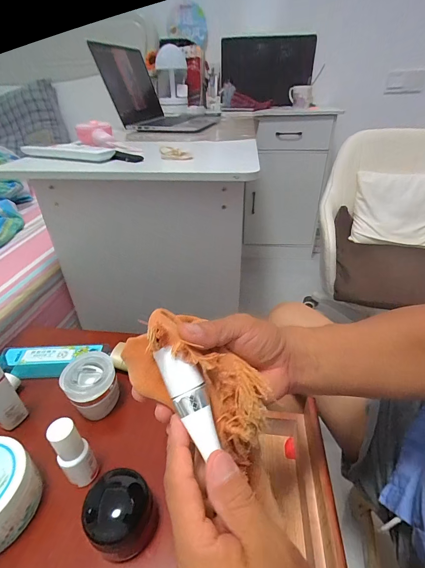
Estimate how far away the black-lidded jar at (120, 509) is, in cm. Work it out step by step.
Edges: (120, 467), (120, 562)
Physical span ~ 9.3 cm
Span in pixels = 562 - 467 = 95 px
Focal length ~ 300 px
Depth = focal length * physical span / span in pixels = 300 * 9.3 / 95 = 29.4 cm
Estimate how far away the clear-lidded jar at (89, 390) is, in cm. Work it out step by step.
Edges: (91, 351), (91, 421)
Physical span ~ 9.3 cm
Span in pixels = 421 - 351 = 70 px
Depth = focal length * physical span / span in pixels = 300 * 9.3 / 70 = 39.9 cm
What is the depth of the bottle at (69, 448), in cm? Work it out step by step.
Edges: (55, 419), (90, 484)
Physical span ~ 7.8 cm
Span in pixels = sqrt((90 - 55)**2 + (484 - 419)**2) = 74 px
Depth = focal length * physical span / span in pixels = 300 * 7.8 / 74 = 31.6 cm
